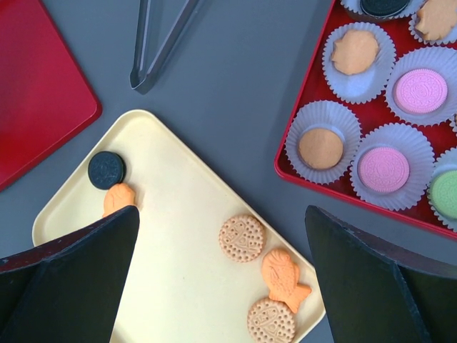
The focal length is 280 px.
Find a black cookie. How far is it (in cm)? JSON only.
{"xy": [107, 166], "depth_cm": 33.1}
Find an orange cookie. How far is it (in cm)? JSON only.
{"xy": [280, 271], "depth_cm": 27.4}
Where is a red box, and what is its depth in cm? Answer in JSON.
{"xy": [373, 113], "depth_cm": 28.4}
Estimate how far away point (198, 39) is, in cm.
33.4
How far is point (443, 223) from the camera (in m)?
0.247
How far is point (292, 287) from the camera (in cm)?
27.3
